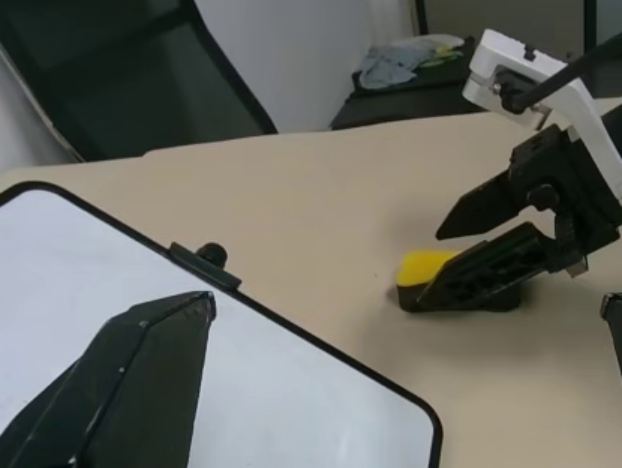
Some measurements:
<question>What's the z-distance of pixel [411, 242] from the camera? Reply in plain English.</question>
<answer>Close to 39.9 centimetres.</answer>
<question>Is pixel [519, 290] nearer the camera than pixel [489, 429], or is it the reverse? Reply in plain English.</question>
<answer>Pixel [489, 429], it seems.</answer>
<question>From this vantage point, how far off is pixel [598, 150]? Reply in plain English.</question>
<answer>Maybe 25.6 centimetres.</answer>
<question>In three-dimensional space, how far apart are pixel [598, 150] and pixel [484, 81]? Reply in plain English.</question>
<answer>Straight line: 7.4 centimetres.</answer>
<question>Compute the depth of pixel [484, 81] in camera coordinates. Reply in plain English.</question>
<answer>Estimated at 30.4 centimetres.</answer>
<question>I'm wondering how far pixel [411, 242] is from pixel [519, 290]. Reply in plain English.</question>
<answer>Roughly 9.9 centimetres in a straight line.</answer>
